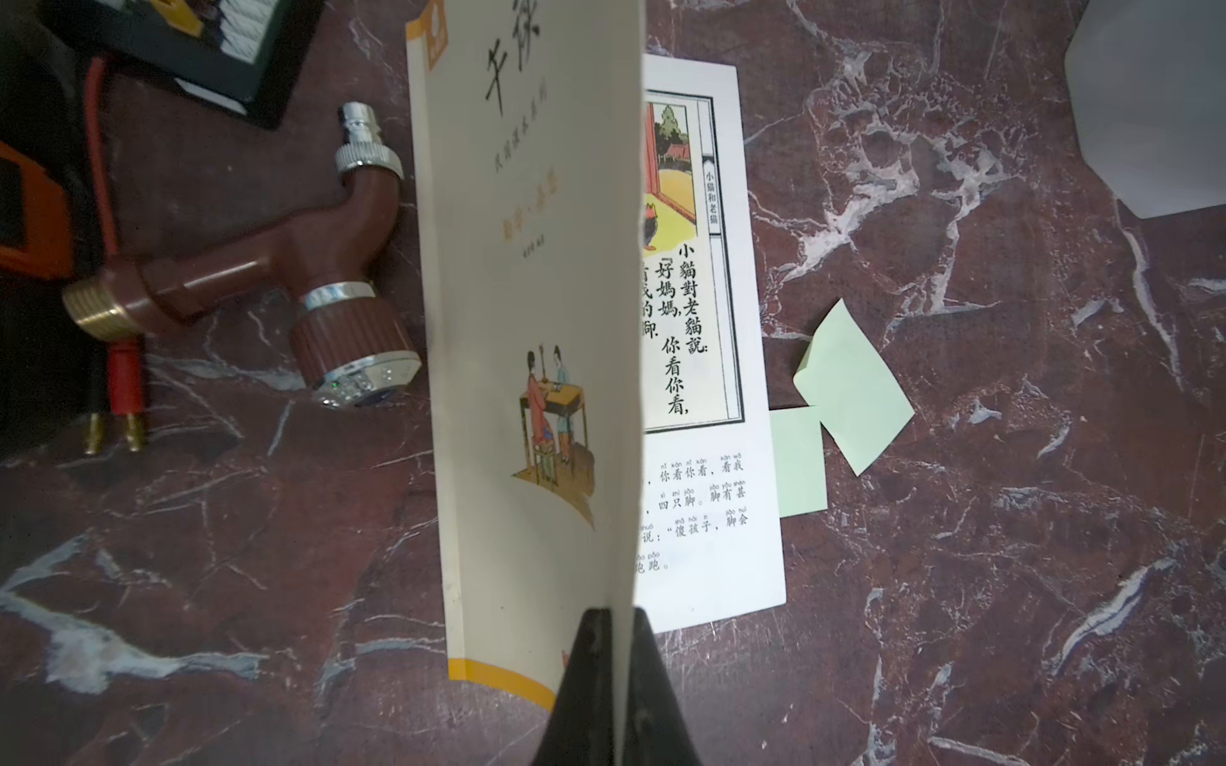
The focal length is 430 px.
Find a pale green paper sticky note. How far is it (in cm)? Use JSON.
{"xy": [845, 381], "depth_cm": 23.5}
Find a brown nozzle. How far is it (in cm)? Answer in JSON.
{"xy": [308, 253], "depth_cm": 15.2}
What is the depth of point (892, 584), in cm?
23.6
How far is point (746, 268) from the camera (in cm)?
22.3
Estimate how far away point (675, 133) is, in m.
0.218
